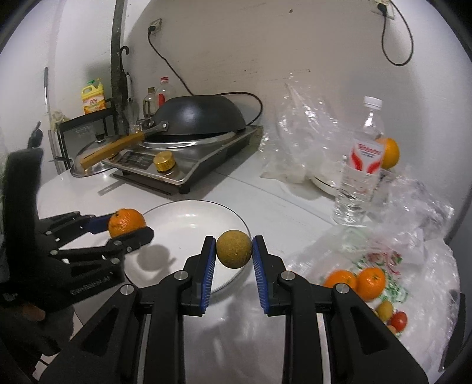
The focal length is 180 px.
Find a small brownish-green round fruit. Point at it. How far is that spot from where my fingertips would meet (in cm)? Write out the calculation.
Where the fingertips would meet: pixel (234, 243), depth ≈ 12.9 cm
Small brownish-green round fruit: pixel (234, 248), depth ≈ 11.1 cm
Forward = object depth - fingertip depth = 11.1 - 12.9 = -1.8 cm
Right of the fingertips ≈ -0.1 cm
Down from the fingertips ≈ -0.2 cm
Distance = sqrt(forward^2 + right^2 + down^2) = sqrt((-1.8)^2 + (-0.1)^2 + (-0.2)^2) = 1.8 cm
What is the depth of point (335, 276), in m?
0.169
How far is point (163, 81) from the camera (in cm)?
59.3
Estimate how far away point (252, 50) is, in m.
0.494
